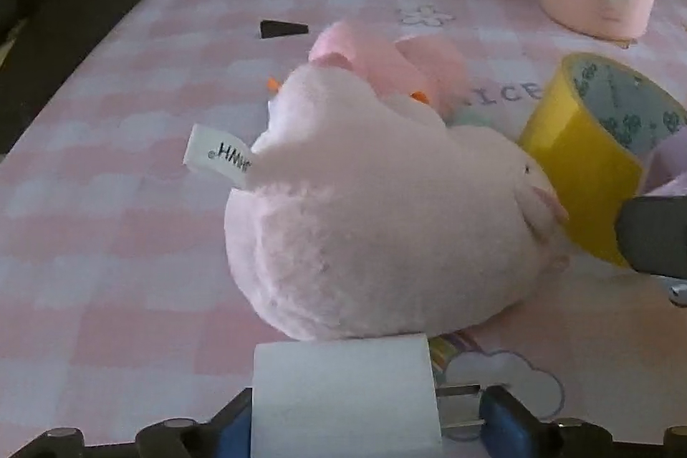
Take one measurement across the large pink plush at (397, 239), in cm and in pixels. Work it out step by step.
Real size ≈ 9.1 cm
Edge pixels: (284, 81), (461, 328)
Size in pixels = √((461 - 284)² + (328 - 81)²) = 304 px
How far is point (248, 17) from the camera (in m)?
0.350
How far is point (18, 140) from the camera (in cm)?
26.5
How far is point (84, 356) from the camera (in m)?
0.176
